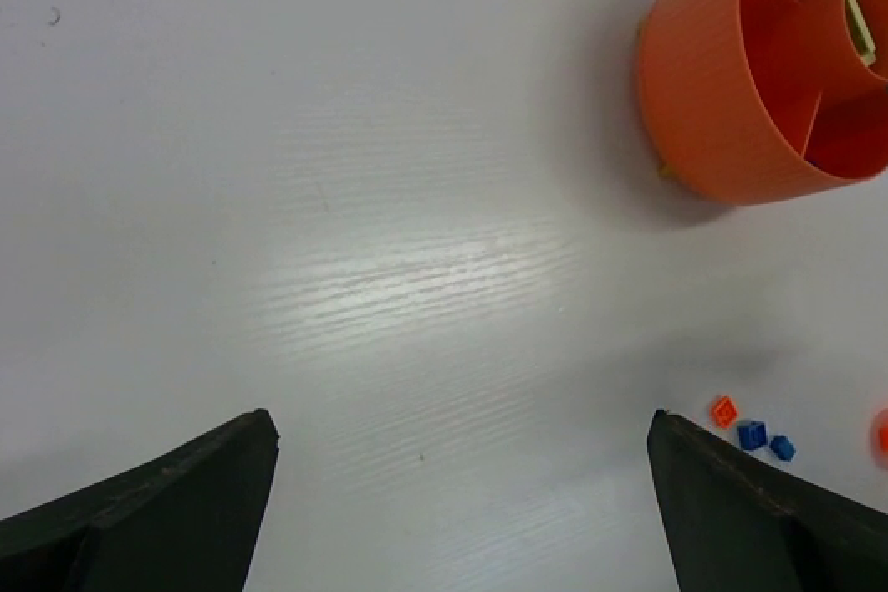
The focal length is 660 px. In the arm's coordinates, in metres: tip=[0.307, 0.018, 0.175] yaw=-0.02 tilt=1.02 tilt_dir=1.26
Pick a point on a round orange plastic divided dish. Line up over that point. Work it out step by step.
Round orange plastic divided dish: pixel (724, 97)
Spot straight below the gripper: (317, 416)
Offset right in the image ~ 0.184 m
Offset up in the image ~ 0.155 m
Image right, in the arm's axes = (cos(yaw), sin(yaw)) = (cos(-0.02), sin(-0.02)) = (1.000, -0.020)
Image up, in the arm's axes = (-sin(yaw), cos(yaw)) = (0.020, 1.000)
Move = offset right * image right + offset up * image up = 0.184 * (1.000, -0.020) + 0.155 * (0.020, 1.000) = (0.187, 0.151) m
Goal = tip + move = (0.307, 0.018) + (0.187, 0.151) = (0.494, 0.169) m
Length of the move = sqrt(0.187**2 + 0.151**2) = 0.240 m
Lined up before the move (within 0.02 m)? 0.240 >= 0.02, so no
